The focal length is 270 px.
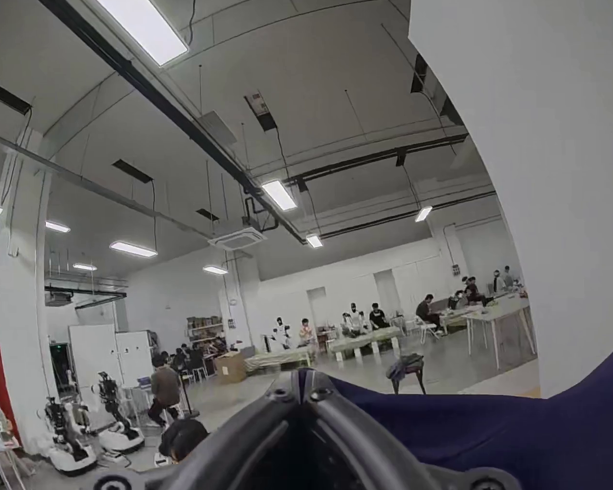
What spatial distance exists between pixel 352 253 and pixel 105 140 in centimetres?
741.7

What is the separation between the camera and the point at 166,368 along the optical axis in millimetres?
3678

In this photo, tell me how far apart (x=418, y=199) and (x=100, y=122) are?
351.39 inches

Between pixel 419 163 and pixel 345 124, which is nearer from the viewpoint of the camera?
pixel 345 124

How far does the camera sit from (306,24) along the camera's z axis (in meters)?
3.272

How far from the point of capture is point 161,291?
907.9cm

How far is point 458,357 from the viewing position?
4298mm

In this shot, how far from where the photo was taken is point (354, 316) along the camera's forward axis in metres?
8.008

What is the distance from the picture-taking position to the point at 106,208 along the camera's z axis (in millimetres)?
6015

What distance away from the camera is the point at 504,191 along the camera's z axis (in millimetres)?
1137

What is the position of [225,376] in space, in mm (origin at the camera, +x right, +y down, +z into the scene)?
(-2253, 3616, 6801)

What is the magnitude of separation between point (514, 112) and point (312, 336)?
8.000 meters

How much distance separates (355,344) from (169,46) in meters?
7.292

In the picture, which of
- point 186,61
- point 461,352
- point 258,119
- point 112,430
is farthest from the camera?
point 258,119

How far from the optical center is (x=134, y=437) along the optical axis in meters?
2.632

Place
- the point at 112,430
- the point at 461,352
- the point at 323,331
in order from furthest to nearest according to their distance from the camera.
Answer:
the point at 323,331
the point at 461,352
the point at 112,430

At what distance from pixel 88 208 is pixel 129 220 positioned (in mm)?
1328

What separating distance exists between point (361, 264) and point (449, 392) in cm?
568.6

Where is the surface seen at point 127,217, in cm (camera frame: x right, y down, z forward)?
(-507.9, -84.5, 673.0)

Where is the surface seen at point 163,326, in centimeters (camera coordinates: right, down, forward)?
(-520.7, 289.0, 880.9)

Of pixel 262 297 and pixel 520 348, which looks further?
pixel 262 297

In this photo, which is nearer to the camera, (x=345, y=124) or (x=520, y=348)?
(x=520, y=348)

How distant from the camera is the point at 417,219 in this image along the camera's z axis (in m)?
7.895
